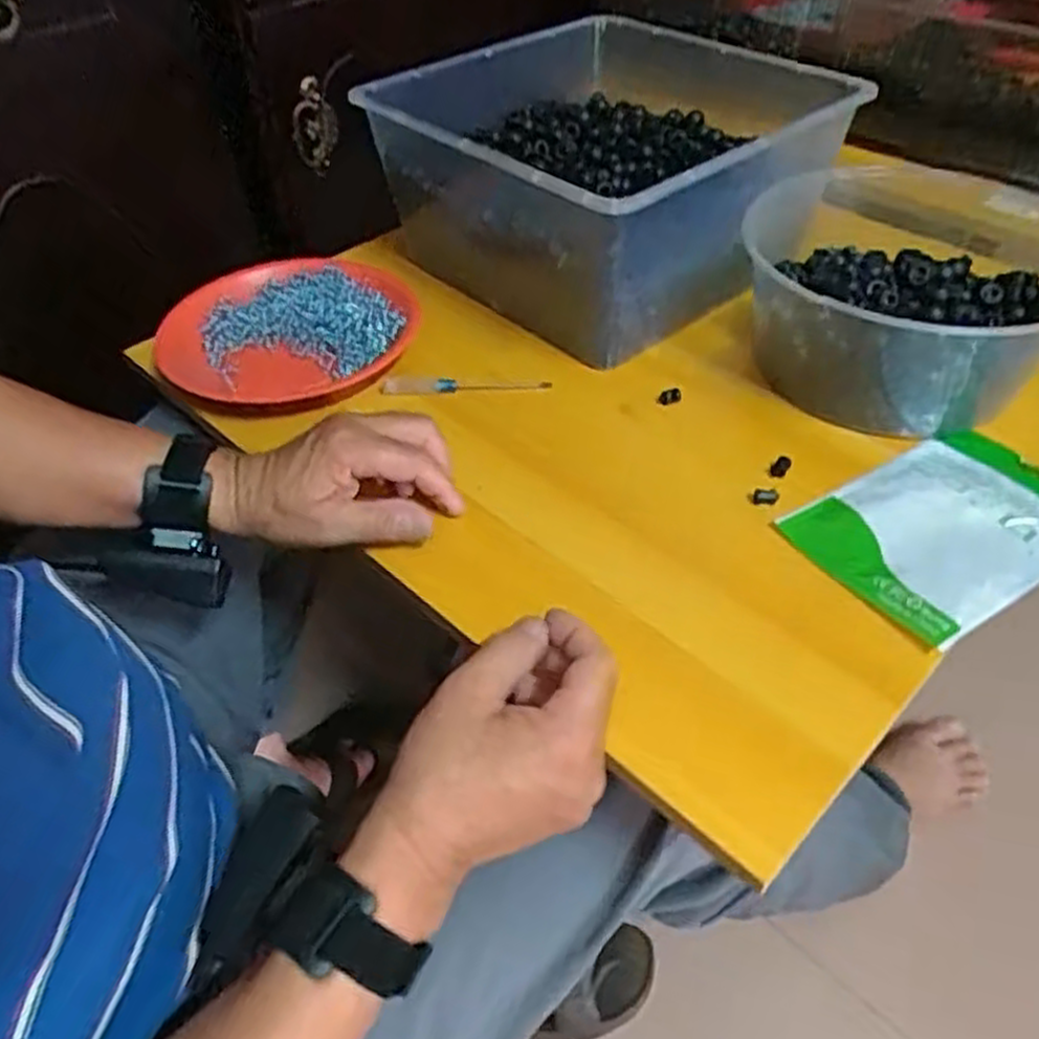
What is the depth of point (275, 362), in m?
0.648
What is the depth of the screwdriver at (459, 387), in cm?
63.6
